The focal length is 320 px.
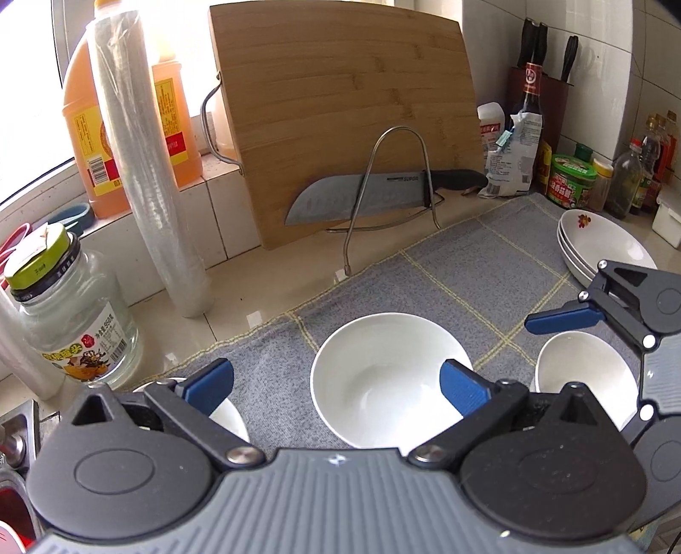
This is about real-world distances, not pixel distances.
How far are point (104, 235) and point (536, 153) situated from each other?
667 mm

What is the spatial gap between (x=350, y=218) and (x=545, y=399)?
0.28 metres

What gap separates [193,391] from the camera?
9.9cm

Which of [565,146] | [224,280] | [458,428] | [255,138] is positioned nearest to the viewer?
[458,428]

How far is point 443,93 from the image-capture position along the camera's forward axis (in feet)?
1.14

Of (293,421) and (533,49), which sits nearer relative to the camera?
(293,421)

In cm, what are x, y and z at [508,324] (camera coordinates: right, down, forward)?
(17.3, 3.9, 28.8)

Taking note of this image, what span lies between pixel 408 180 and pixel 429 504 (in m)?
0.34

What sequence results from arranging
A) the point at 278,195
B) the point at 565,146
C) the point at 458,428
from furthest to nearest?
the point at 565,146 → the point at 278,195 → the point at 458,428

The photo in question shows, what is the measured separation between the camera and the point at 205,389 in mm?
108

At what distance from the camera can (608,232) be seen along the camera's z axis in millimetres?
352

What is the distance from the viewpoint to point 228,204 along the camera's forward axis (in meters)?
0.34

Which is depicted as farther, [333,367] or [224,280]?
[224,280]

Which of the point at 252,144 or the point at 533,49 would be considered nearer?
the point at 252,144

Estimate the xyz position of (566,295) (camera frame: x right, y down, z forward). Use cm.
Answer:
(27.7, 1.1, 31.3)

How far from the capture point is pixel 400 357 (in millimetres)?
247

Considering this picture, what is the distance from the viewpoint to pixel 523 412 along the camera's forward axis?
0.08 m

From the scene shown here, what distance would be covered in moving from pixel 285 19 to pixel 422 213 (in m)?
0.31

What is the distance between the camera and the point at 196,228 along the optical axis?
331mm

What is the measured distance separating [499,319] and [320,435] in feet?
0.68

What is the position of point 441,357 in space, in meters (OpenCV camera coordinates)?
(0.077, 0.053, 0.225)

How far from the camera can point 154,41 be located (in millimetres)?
213

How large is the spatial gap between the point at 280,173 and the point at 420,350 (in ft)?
0.64
